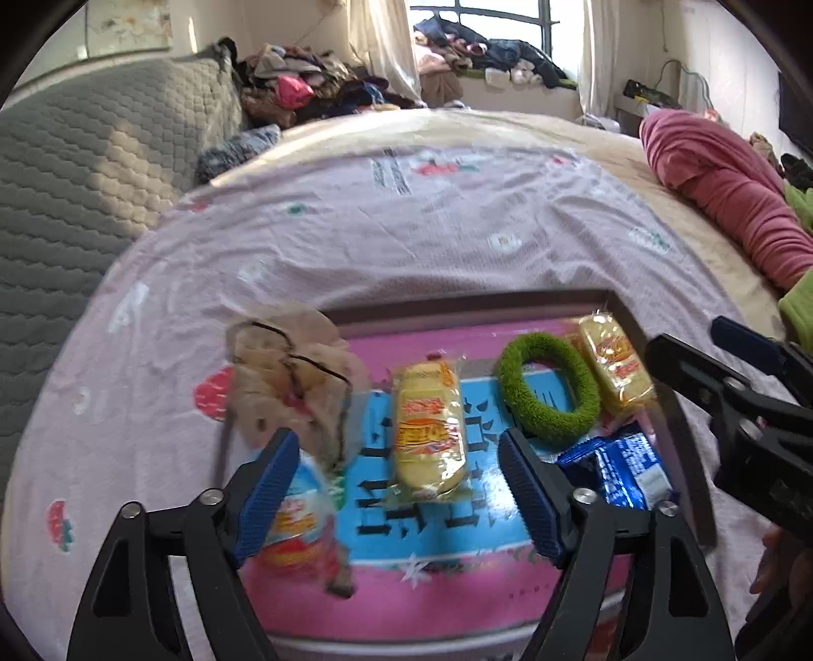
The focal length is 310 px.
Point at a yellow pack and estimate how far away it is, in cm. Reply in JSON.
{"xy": [430, 432], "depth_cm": 16.4}
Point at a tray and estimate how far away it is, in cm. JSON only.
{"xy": [458, 305], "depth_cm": 23.5}
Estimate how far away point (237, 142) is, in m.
0.788
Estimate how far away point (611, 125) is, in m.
1.529
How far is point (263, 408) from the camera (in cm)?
17.2
